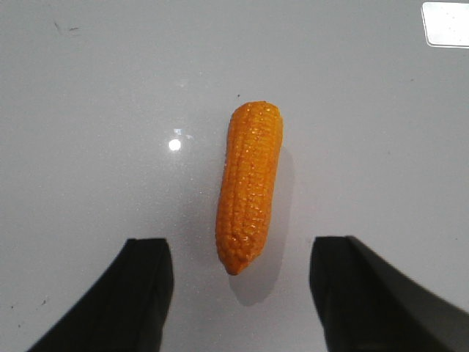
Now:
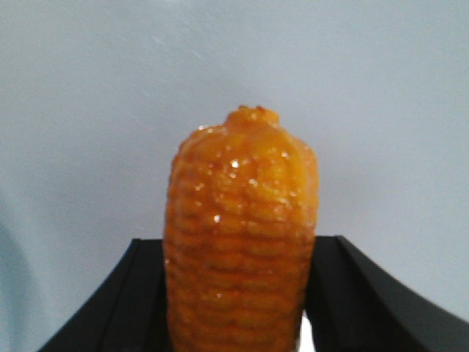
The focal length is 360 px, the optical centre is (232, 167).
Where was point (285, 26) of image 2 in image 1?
[221, 48]
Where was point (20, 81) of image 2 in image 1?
[94, 81]
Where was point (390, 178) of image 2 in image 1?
[280, 102]
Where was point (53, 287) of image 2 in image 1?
[106, 168]
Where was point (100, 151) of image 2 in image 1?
[132, 105]
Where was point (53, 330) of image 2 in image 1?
[105, 189]
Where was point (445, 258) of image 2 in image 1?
[314, 133]
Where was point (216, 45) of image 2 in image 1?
[189, 58]
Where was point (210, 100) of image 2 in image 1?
[187, 79]
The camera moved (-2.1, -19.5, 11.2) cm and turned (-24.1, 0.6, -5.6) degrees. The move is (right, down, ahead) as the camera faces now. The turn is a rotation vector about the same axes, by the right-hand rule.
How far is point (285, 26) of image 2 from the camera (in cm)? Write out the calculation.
In image 1: (221, 48)
Lens distortion: small
Corrected for the turn = (221, 48) rotated by (24.1, -0.6, 5.6) degrees = (237, -162)
Parallax in y = -162 − 26 = -188 px
Pixels from centre = -162 − 167 = -329 px
Depth = (focal length × move down − pixels from centre × move ahead) / parallax = (360 × (-19.5) − (-329) × 11.2) / (-188) = (-7020 − (-3684.8)) / (-188) = -3335.2 / (-188) = 17.7 cm
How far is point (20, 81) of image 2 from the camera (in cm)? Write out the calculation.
In image 1: (94, 81)
Lens distortion: small
Corrected for the turn = (94, 81) rotated by (24.1, -0.6, 5.6) degrees = (76, -129)
Parallax in y = -129 − 81 = -210 px
Pixels from centre = -129 − 167 = -296 px
Depth = (focal length × move down − pixels from centre × move ahead) / parallax = (360 × (-19.5) − (-296) × 11.2) / (-210) = (-7020 − (-3315.2)) / (-210) = -3704.8 / (-210) = 17.6 cm
